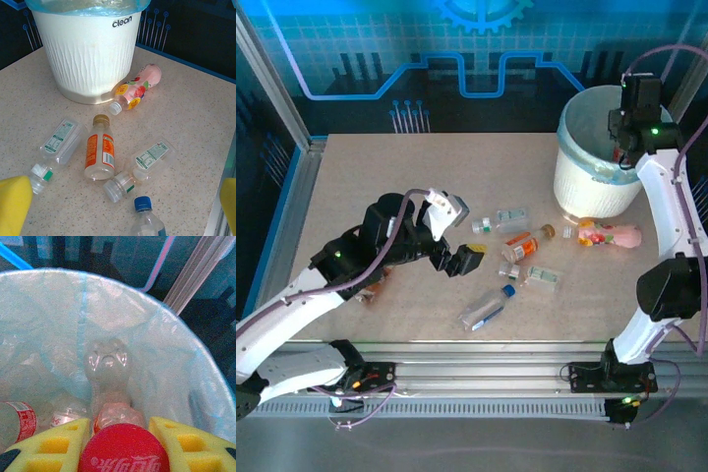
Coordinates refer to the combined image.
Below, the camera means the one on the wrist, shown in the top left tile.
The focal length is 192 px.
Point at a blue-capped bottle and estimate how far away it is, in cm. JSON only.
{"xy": [146, 221], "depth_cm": 32.9}
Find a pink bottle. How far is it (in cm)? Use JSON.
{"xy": [138, 87], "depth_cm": 50.5}
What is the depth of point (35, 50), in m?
0.689
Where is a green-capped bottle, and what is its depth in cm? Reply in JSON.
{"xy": [58, 145], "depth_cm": 38.1}
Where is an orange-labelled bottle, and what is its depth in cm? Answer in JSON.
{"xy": [99, 156], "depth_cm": 36.6}
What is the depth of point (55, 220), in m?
0.351
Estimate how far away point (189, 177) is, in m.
0.419
